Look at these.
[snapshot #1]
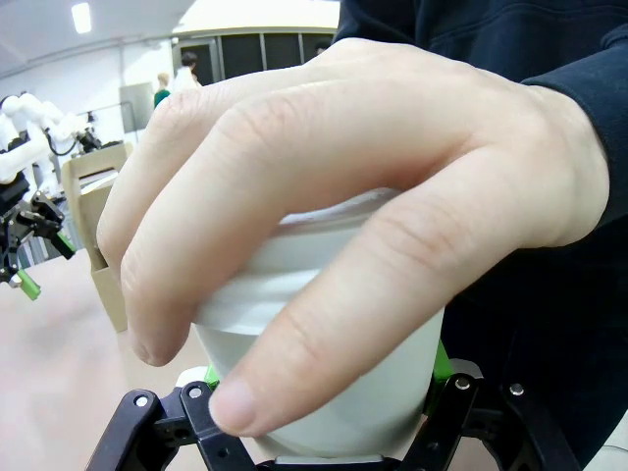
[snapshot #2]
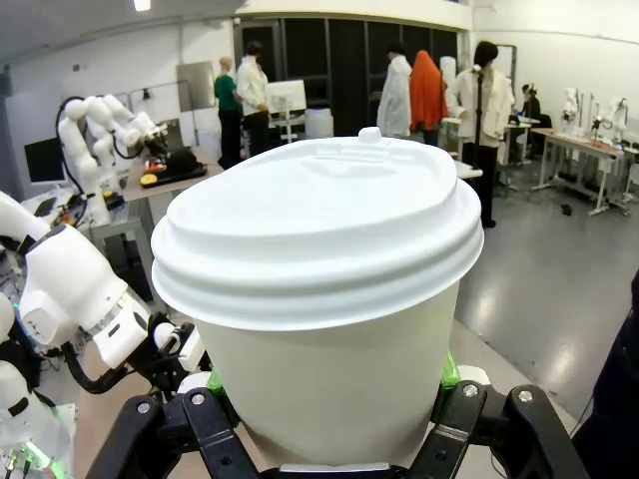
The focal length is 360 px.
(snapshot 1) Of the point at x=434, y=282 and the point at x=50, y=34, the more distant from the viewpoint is the point at x=50, y=34.
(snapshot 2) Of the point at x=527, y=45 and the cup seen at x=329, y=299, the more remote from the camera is the point at x=527, y=45.
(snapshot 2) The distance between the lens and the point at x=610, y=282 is 2.24 m.
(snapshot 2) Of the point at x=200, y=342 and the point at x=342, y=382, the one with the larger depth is the point at x=200, y=342.
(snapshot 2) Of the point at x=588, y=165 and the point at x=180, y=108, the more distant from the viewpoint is the point at x=180, y=108.
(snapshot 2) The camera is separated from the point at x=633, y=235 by 2.94 m.
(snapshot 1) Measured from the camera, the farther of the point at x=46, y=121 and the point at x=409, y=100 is the point at x=46, y=121.
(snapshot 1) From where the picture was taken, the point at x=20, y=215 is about 0.33 m away.
